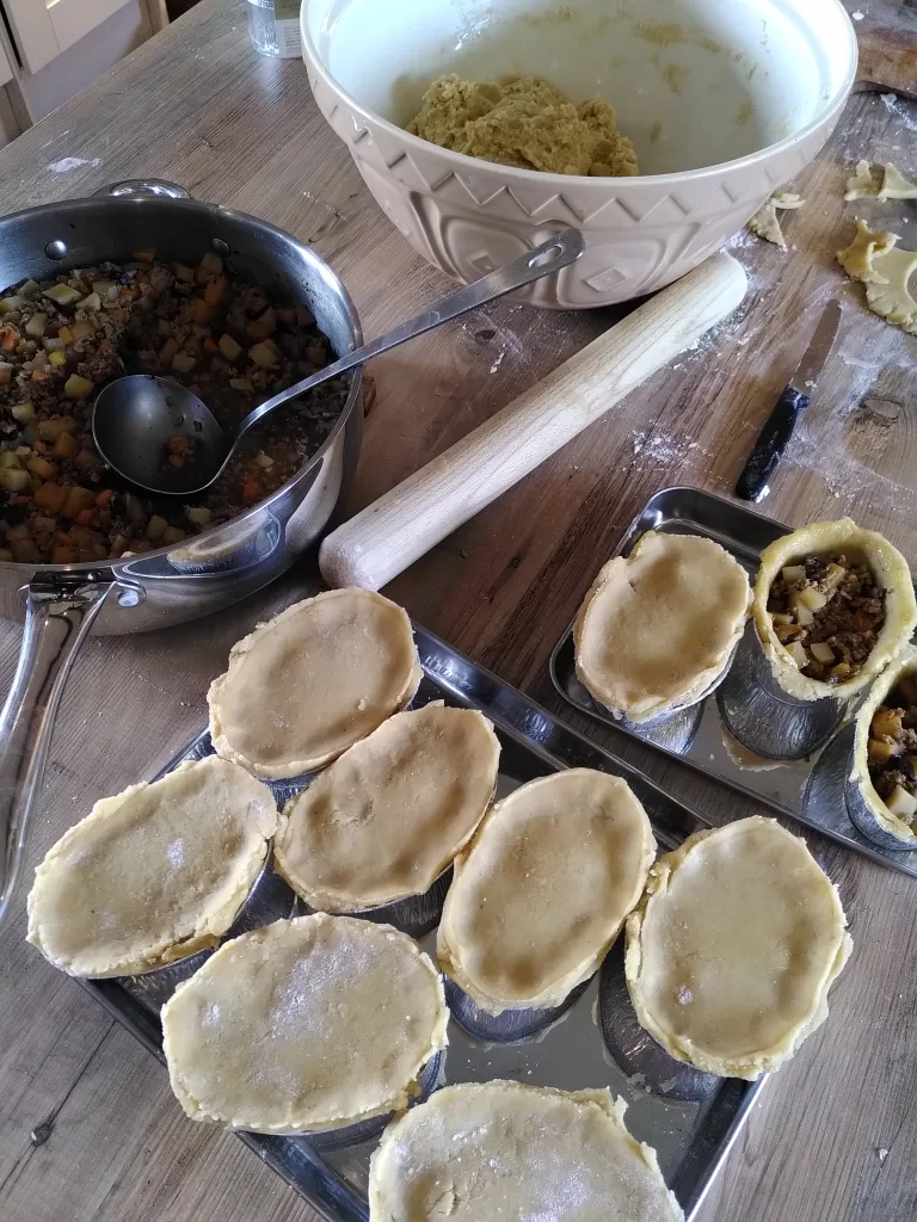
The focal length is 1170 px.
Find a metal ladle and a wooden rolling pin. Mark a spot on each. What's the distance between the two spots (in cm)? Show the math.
Metal ladle: pixel (182, 412), depth ≈ 75.5 cm
Wooden rolling pin: pixel (528, 430), depth ≈ 75.4 cm
Offset across the image ≈ 22.5 cm
Depth offset = 75.5 - 75.4 = 0.1 cm
Total distance = √(offset across the image² + depth offset²) = √(22.5² + 0.1²) = 22.5 cm
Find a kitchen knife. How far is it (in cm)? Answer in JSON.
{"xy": [787, 408], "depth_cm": 83.0}
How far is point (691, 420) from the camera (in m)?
0.849
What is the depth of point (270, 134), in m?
0.992
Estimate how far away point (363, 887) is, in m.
0.630
